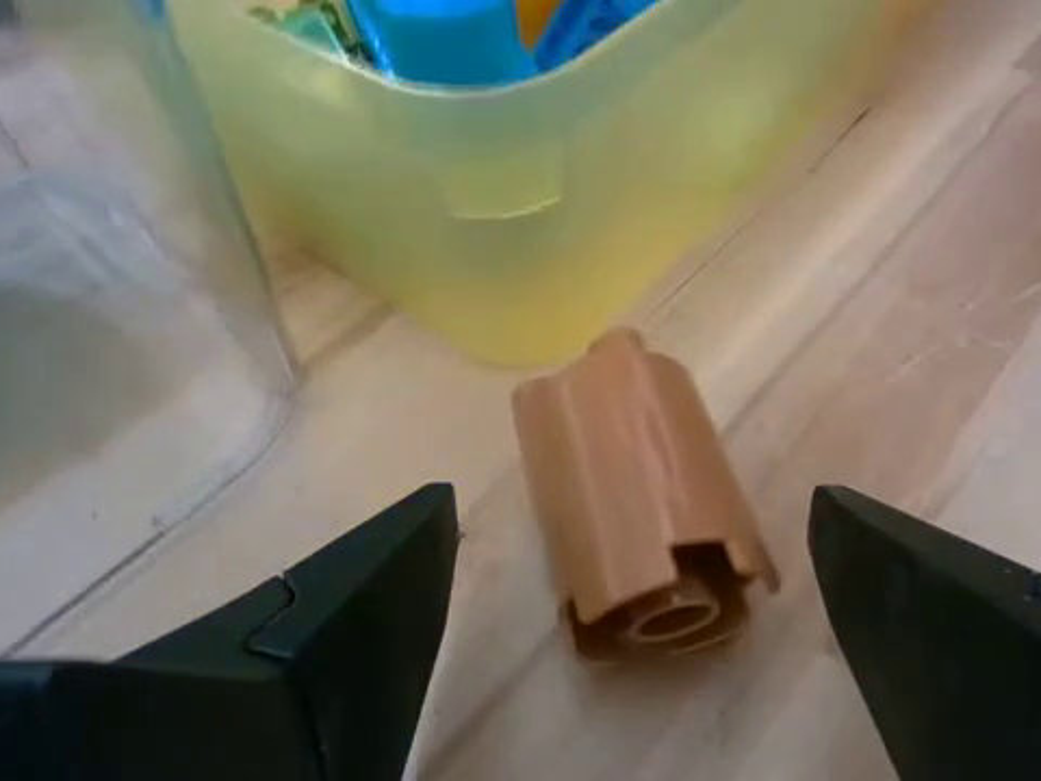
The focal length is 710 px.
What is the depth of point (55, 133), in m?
0.21
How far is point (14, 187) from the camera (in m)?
0.20
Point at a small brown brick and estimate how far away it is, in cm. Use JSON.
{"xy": [636, 510], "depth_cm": 9.7}
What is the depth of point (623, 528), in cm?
9.6
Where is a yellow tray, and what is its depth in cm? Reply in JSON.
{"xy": [508, 218], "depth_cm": 12.0}
